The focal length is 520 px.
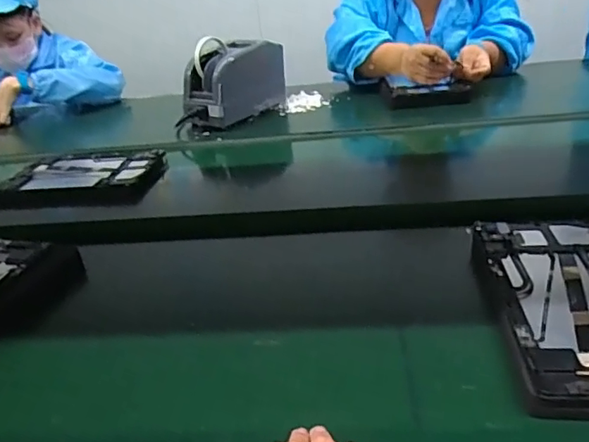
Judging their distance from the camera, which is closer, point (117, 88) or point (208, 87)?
point (208, 87)

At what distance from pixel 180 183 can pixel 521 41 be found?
0.761m

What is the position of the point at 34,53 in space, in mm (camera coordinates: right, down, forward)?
(-661, -428, 1327)

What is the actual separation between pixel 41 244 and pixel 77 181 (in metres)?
0.214

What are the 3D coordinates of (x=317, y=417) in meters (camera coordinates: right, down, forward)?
(0.017, 0.146, 0.385)

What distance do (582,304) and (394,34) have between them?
0.847m

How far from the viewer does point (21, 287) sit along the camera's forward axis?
1.817 feet

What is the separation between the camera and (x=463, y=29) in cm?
111.1

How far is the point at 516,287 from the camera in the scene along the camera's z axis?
0.465 meters

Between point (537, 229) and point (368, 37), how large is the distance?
2.157ft

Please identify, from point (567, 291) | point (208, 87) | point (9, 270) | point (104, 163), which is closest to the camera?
point (567, 291)

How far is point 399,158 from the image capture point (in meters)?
1.324

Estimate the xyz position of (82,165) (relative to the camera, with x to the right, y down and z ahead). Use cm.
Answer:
(-35.6, -9.3, 87.3)

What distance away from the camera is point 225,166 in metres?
1.030

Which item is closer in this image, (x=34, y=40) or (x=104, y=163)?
(x=104, y=163)

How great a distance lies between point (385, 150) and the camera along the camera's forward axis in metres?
1.310

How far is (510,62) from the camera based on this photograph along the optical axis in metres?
1.092

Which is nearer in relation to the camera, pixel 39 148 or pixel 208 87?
pixel 208 87

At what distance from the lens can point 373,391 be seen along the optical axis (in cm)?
40.8

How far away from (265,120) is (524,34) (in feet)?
1.863

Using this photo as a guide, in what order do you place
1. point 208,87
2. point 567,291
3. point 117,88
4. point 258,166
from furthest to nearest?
point 117,88 → point 258,166 → point 208,87 → point 567,291

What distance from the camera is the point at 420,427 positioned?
37.4 cm

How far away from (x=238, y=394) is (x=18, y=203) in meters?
0.620
